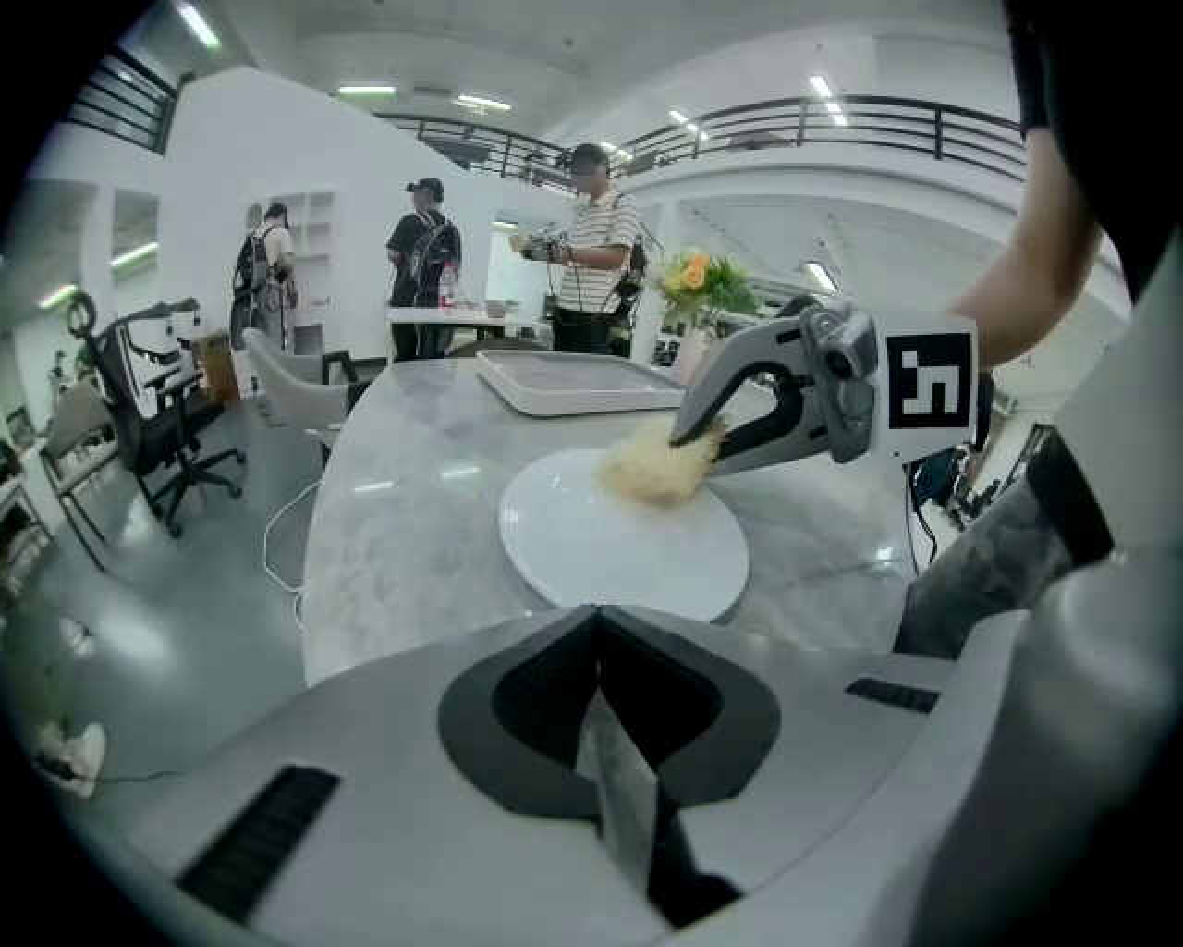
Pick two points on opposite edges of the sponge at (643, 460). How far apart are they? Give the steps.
Actual span: about 7.7 cm
Edges: (601, 459), (714, 463)
Span in the image = sqrt((714 - 601)^2 + (463 - 459)^2) = 113 px
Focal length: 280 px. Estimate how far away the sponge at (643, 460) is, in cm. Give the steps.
Depth = focal length * actual span / span in the image = 280 * 7.7 / 113 = 19.1 cm
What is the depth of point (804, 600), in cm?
14.3
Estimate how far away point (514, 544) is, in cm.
13.4
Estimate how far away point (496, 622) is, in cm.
10.6
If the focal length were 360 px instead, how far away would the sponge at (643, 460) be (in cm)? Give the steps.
Depth = focal length * actual span / span in the image = 360 * 7.7 / 113 = 24.5 cm
